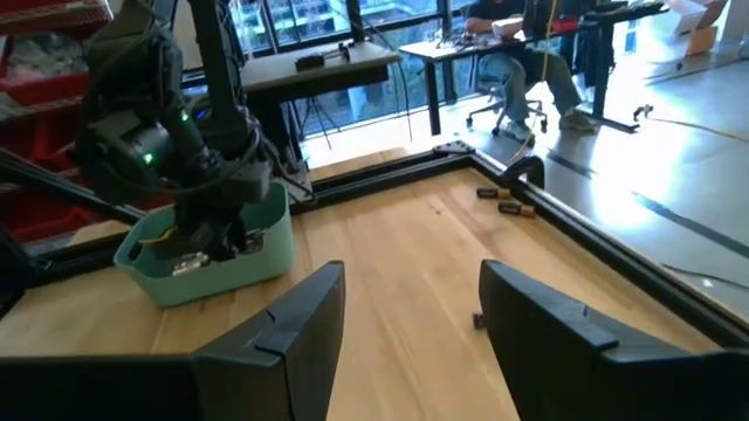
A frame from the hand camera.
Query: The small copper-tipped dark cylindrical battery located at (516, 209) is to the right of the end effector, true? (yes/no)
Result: yes
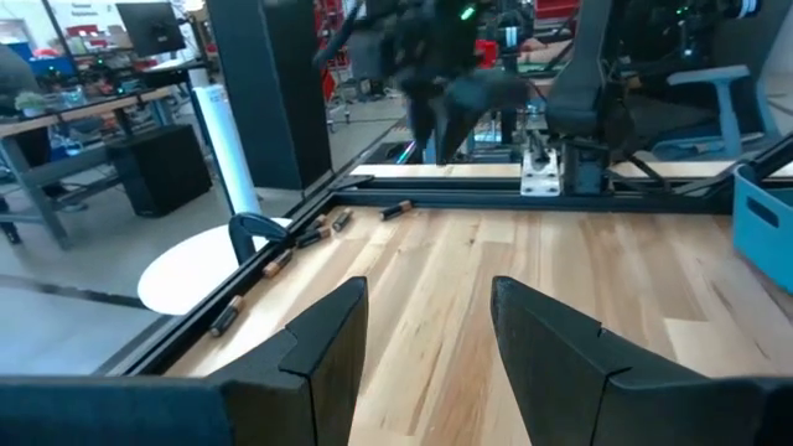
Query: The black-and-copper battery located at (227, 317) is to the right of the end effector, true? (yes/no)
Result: no
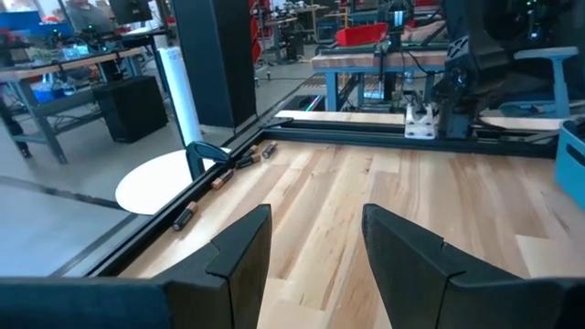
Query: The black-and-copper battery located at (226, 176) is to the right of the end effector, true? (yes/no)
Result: no
